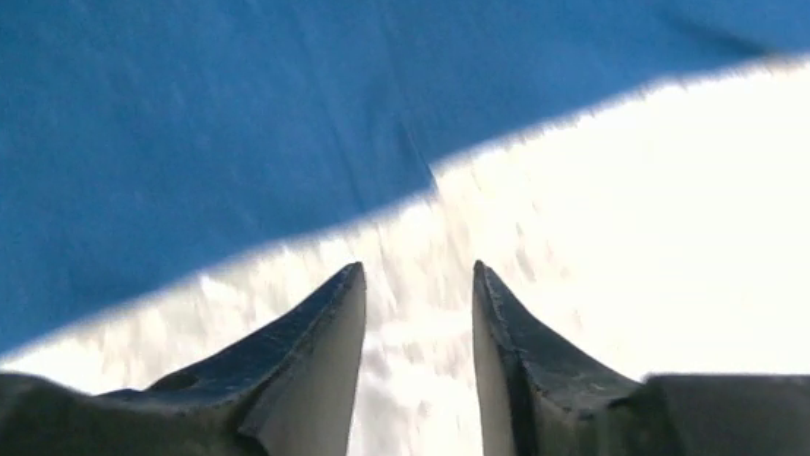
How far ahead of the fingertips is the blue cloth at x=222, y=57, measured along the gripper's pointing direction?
The blue cloth at x=222, y=57: 0.063 meters.
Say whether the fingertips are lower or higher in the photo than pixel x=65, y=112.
In the photo, the fingertips appear lower than pixel x=65, y=112.
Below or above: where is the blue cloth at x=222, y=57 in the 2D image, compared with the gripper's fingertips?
The blue cloth at x=222, y=57 appears above the gripper's fingertips in the 2D image.
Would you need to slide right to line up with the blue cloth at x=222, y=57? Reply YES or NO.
NO
